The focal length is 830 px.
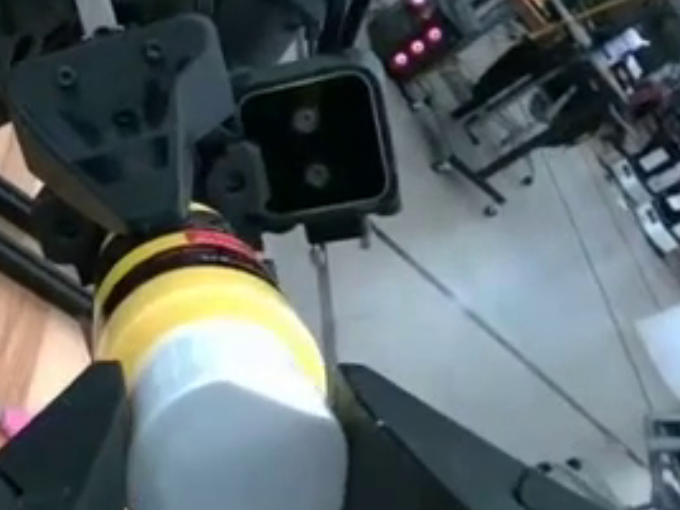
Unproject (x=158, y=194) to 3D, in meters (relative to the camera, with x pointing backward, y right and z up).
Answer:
(-0.168, -0.038, 0.013)

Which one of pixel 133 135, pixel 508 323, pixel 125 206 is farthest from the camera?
pixel 508 323

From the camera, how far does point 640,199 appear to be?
231.88 inches

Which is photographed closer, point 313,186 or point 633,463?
point 313,186

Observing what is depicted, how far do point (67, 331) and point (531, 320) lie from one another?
4465mm

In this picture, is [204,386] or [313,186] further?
[313,186]

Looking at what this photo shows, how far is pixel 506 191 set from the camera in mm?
5684

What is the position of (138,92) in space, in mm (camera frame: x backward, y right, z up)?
(-213, -53, 43)

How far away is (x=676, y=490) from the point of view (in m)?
3.560

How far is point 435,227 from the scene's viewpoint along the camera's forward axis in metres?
4.547

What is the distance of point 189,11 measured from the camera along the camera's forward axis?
0.766ft

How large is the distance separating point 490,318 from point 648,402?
1.695 m

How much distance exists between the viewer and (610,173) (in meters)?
5.982

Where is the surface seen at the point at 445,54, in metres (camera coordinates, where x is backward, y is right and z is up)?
(-5.296, 0.607, 1.224)

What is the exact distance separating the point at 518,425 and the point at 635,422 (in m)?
1.474

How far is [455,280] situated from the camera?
4358 millimetres

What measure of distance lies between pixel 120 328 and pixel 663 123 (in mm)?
5955

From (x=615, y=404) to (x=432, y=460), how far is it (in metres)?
5.341

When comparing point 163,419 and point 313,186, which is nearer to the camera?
point 163,419

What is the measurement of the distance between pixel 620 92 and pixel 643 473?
2.154 m

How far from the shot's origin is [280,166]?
277 millimetres

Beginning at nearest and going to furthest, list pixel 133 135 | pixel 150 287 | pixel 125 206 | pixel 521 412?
pixel 150 287, pixel 125 206, pixel 133 135, pixel 521 412

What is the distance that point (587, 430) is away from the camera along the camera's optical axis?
15.364 feet
